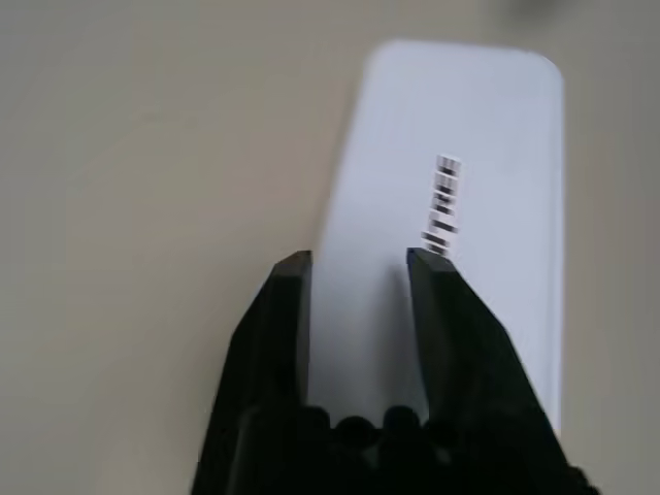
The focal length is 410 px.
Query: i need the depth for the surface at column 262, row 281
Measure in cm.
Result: About 17.3 centimetres from the camera.
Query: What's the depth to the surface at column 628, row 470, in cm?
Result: Its depth is about 13.5 centimetres.
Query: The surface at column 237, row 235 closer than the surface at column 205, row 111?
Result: Yes
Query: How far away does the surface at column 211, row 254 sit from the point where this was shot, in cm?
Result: Depth: 18.2 centimetres.
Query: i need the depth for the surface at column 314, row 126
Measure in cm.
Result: Depth: 20.7 centimetres.
